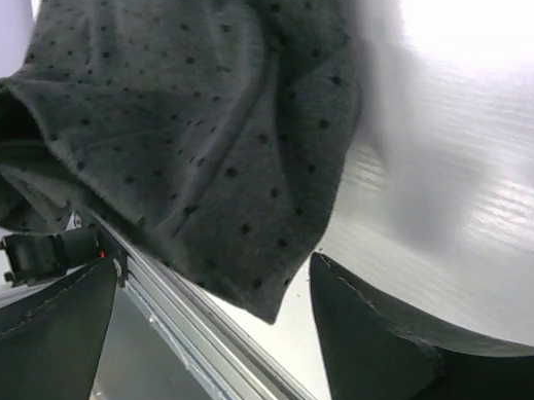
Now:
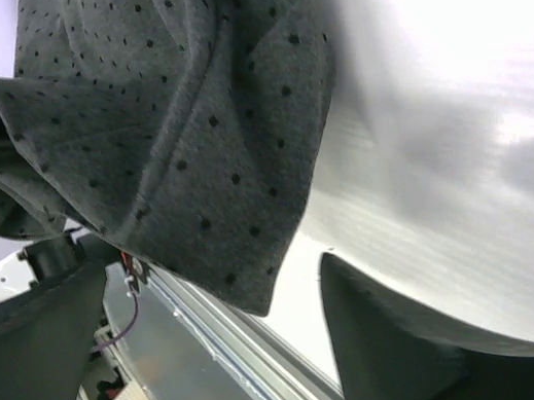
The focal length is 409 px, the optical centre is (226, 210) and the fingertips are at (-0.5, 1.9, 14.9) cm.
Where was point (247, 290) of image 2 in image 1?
[267, 296]
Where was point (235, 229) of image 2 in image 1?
[267, 238]
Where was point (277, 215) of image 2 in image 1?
[301, 232]
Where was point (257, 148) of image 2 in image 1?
[288, 170]
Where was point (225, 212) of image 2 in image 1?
[261, 221]
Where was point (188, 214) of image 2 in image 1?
[233, 216]
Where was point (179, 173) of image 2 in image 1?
[228, 179]
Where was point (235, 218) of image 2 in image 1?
[268, 228]
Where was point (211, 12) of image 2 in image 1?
[264, 43]
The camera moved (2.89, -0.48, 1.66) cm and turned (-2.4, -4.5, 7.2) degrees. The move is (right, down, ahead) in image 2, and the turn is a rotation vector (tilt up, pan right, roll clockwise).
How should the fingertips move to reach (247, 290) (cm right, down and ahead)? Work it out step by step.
In image 1: (267, 296)
Lens distortion: small
Corrected for the turn = (267, 296) rotated by (2.4, 4.5, -7.2) degrees = (309, 271)
Disparity in x = 309 − 247 = 62 px
Pixels from centre = 309 − 226 = 83 px
Depth = (focal length × move right − pixels from centre × move ahead) / disparity = (409 × 2.89 − 83 × 1.66) / 62 = (1182.01 − 137.78) / 62 = 1044.23 / 62 = 16.8 cm
Right of the camera = (x − centre x) × depth / focal length = (247 − 226) × 16.8 / 409 = 0.9 cm
Down from the camera = (y − centre y) × depth / focal length = (290 − 210) × 16.8 / 409 = 3.3 cm
Offset = (right, down, depth) − fingertips = (0.9, 3.3, 16.8) − (-0.5, 1.9, 14.9) = (1.4, 1.4, 1.9) cm
Between the fingers? no
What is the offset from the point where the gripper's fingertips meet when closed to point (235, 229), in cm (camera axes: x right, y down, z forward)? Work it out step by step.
In image 1: (267, 238)
Lens distortion: small
Corrected for the turn = (267, 238) rotated by (2.4, 4.5, -7.2) degrees = (302, 214)
Disparity in x = 302 − 235 = 67 px
Pixels from centre = 302 − 226 = 76 px
Depth = (focal length × move right − pixels from centre × move ahead) / disparity = (409 × 2.89 − 76 × 1.66) / 67 = (1182.01 − 126.16) / 67 = 1055.85 / 67 = 15.8 cm
Right of the camera = (x − centre x) × depth / focal length = (235 − 226) × 15.8 / 409 = 0.3 cm
Down from the camera = (y − centre y) × depth / focal length = (229 − 210) × 15.8 / 409 = 0.7 cm
Offset = (right, down, depth) − fingertips = (0.3, 0.7, 15.8) − (-0.5, 1.9, 14.9) = (0.8, -1.2, 0.9) cm
Between the fingers? maybe
